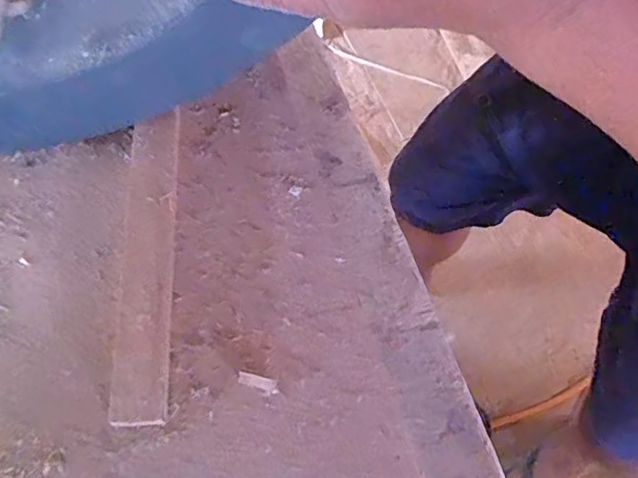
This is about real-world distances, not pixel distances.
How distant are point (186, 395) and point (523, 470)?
98.2cm

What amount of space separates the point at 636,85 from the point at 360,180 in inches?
7.72

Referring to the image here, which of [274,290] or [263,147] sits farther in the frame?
[263,147]

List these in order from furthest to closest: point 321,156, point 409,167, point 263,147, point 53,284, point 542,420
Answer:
point 542,420 > point 409,167 > point 321,156 > point 263,147 > point 53,284

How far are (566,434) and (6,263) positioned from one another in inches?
42.07

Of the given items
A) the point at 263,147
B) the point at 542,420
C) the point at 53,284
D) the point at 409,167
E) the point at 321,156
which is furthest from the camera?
the point at 542,420

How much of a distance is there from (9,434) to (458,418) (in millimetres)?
229

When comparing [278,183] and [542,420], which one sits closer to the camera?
[278,183]

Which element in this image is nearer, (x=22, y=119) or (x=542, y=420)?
(x=22, y=119)

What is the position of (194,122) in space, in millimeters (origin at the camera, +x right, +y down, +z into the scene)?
(-70, -65, 301)

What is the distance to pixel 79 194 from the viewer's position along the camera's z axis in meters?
0.278

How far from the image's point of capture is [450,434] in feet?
1.014

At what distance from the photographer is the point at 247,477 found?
22.5 centimetres

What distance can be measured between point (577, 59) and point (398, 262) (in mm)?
178

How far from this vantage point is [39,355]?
24.4 centimetres

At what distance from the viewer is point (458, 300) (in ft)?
3.880

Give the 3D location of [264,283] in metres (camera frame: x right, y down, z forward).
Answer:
(-0.026, 0.021, 0.260)

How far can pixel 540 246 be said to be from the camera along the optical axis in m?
1.174

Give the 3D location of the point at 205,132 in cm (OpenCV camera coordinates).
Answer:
(-6.3, -5.9, 29.8)

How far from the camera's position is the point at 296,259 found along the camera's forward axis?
266mm

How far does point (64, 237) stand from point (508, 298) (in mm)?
1057

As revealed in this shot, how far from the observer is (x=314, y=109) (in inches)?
15.97

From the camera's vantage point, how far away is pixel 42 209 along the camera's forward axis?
0.275 meters
